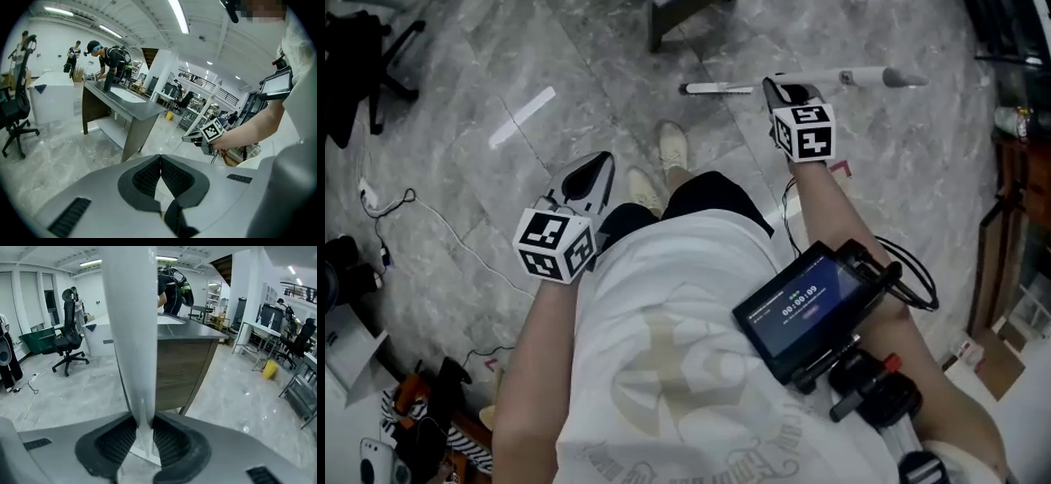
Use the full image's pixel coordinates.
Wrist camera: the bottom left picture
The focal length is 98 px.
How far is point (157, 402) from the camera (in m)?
0.57
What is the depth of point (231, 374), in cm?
124.4
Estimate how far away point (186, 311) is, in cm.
441.1
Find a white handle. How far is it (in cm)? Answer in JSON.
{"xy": [130, 309], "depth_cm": 5.6}
